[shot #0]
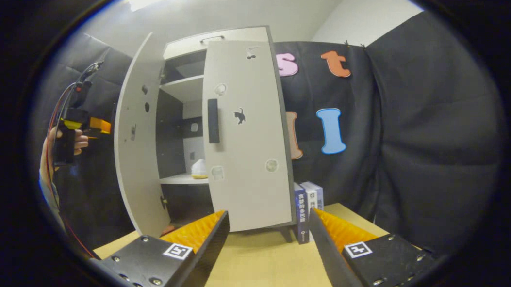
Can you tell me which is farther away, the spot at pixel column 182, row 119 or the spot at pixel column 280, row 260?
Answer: It would be the spot at pixel column 182, row 119.
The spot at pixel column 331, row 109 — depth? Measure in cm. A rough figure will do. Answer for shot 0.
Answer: 87 centimetres, roughly.
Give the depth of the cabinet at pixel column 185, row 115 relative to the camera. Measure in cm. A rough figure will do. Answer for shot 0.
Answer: It's roughly 82 centimetres from the lens.
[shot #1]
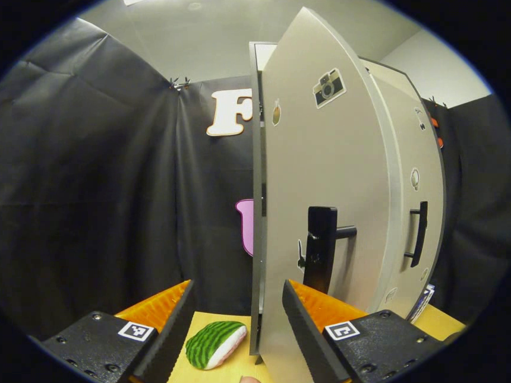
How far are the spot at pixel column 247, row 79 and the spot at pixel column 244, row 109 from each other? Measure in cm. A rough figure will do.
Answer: They're about 25 centimetres apart.
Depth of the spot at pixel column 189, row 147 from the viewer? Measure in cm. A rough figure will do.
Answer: 87 centimetres from the camera.
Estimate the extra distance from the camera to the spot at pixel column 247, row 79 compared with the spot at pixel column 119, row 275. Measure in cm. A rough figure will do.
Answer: by 43 centimetres
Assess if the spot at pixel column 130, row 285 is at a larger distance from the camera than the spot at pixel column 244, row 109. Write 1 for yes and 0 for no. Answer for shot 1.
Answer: 0
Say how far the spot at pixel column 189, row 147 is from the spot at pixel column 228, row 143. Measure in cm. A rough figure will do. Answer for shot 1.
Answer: Looks like 20 centimetres.
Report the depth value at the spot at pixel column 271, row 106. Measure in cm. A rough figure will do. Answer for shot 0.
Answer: Roughly 49 centimetres.
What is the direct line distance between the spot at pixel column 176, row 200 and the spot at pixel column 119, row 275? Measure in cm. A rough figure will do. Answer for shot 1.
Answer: I get 49 centimetres.
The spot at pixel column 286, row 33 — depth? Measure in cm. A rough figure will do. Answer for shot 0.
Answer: I'd say 175 centimetres.
